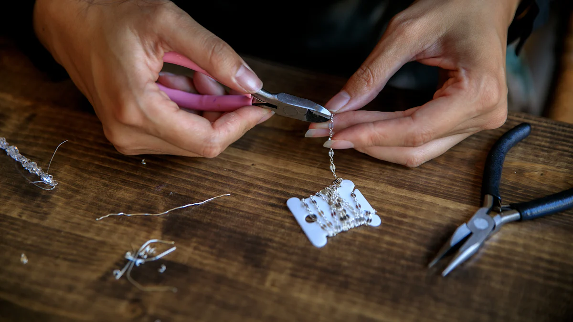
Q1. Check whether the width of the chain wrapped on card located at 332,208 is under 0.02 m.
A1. No

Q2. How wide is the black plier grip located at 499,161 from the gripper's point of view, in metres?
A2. Looks like 0.01 m.

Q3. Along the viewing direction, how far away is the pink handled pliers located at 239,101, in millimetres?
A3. It's roughly 357 mm from the lens.

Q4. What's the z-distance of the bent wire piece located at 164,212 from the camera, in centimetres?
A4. 33 cm.

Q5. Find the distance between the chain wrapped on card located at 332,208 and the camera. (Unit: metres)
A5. Around 0.34 m.

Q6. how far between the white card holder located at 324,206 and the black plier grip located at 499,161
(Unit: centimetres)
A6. It's about 12 cm.

